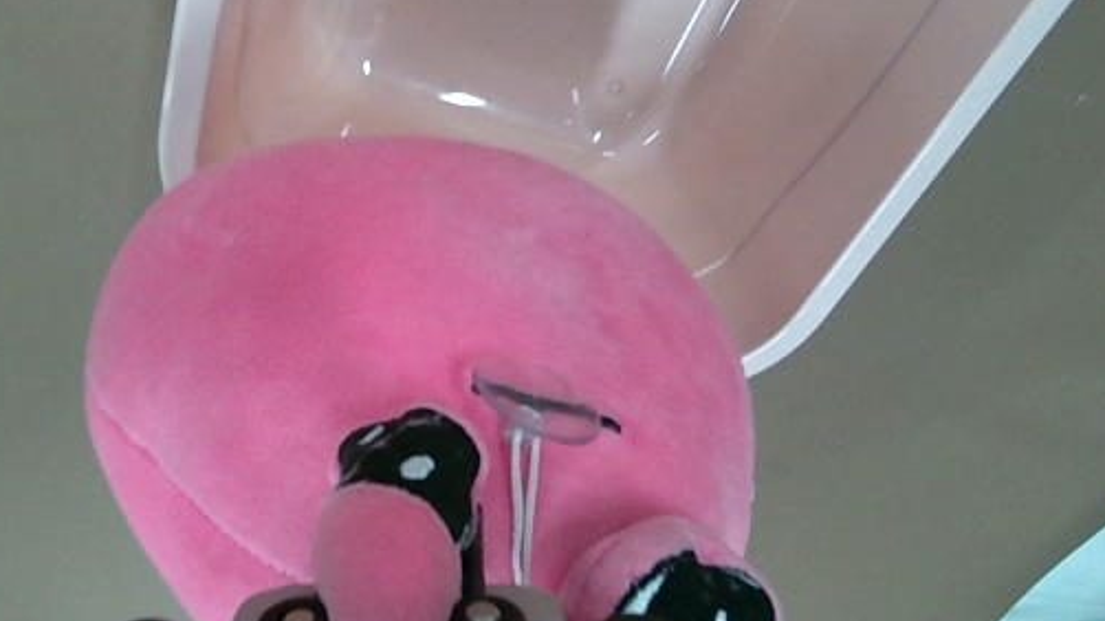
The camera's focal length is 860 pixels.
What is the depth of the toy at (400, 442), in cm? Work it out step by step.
Actual span ≈ 15.6 cm
Edges: (114, 491), (744, 384)
Apparent span = √((744 − 114)² + (491 − 384)²) = 639 px
Depth = focal length × actual span / apparent span = 860 × 15.6 / 639 = 21.0 cm
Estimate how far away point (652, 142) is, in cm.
41.2
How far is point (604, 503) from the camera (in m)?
0.185
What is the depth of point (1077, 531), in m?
0.623
